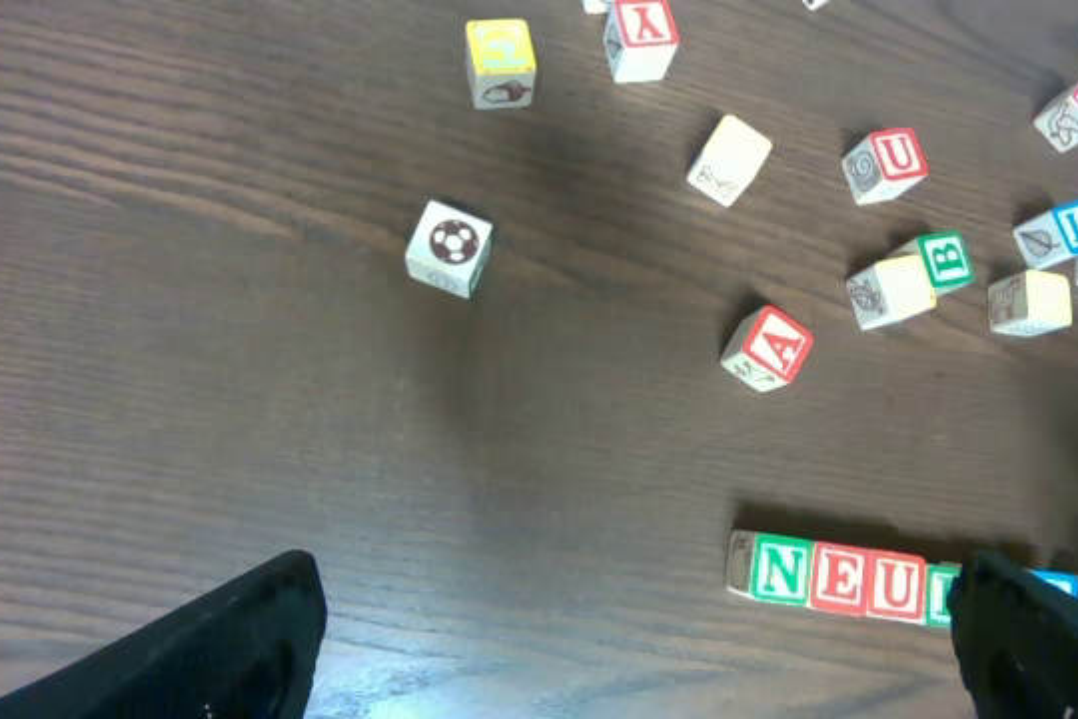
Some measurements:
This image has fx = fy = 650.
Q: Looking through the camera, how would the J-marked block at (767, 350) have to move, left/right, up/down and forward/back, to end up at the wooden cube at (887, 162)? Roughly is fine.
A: 0.08 metres right, 0.10 metres up, 0.04 metres forward
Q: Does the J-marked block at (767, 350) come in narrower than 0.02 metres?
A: no
